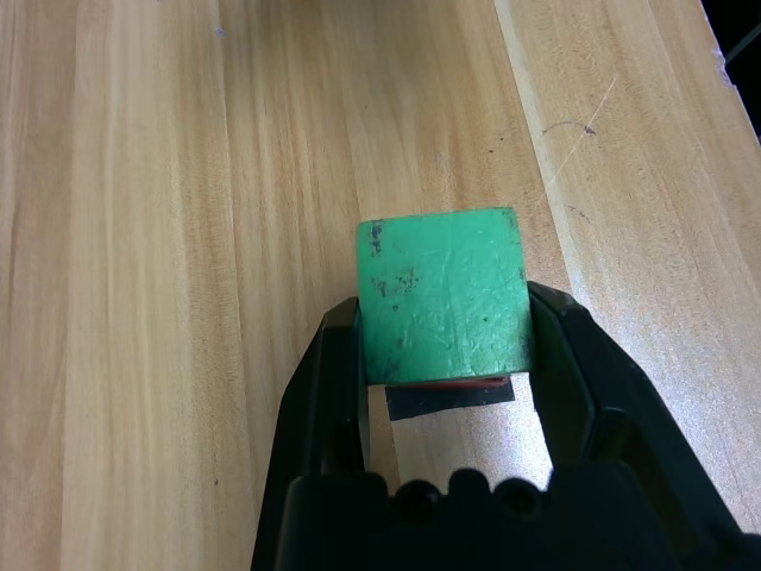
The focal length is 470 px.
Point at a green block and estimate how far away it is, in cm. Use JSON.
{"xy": [442, 292], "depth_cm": 11.0}
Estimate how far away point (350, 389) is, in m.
0.086
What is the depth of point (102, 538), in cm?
18.5
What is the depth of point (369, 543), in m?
0.056
